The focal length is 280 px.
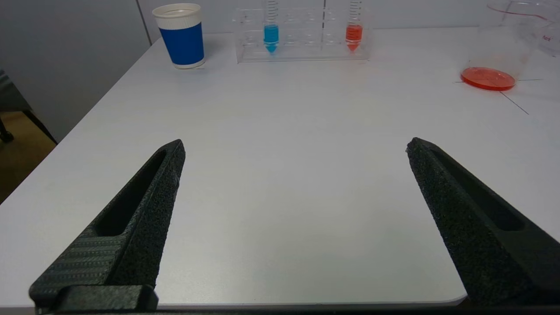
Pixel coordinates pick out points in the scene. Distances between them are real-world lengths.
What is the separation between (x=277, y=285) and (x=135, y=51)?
27.59 inches

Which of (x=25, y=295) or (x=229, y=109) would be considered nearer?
(x=25, y=295)

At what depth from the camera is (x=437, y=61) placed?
1.638 feet

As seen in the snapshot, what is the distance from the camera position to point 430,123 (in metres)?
0.36

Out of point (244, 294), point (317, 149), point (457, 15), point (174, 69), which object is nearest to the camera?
point (244, 294)

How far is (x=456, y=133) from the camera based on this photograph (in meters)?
0.35

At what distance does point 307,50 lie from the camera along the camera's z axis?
1.727ft

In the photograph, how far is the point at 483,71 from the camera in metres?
0.42

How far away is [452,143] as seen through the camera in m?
0.33

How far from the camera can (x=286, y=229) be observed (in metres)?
0.25

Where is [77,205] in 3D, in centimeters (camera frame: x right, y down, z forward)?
(-20.4, 4.8, 28.1)

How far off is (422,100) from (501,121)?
0.10 metres

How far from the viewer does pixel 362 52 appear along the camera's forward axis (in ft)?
1.71

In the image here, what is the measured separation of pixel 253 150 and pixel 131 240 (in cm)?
26.3

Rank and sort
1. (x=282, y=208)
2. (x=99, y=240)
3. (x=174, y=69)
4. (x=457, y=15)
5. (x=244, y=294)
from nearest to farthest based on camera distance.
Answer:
(x=99, y=240) < (x=244, y=294) < (x=282, y=208) < (x=174, y=69) < (x=457, y=15)

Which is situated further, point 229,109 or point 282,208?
point 229,109

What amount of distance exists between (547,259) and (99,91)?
0.95 metres

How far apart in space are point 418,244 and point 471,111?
0.791 ft

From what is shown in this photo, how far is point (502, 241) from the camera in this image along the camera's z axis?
0.07 metres

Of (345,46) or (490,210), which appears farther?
(345,46)

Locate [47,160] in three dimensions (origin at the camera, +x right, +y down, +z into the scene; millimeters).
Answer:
(-278, 4, 333)

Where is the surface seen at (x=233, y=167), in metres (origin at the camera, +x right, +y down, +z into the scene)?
(-0.052, 0.011, 0.314)

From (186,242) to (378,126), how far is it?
0.26 meters
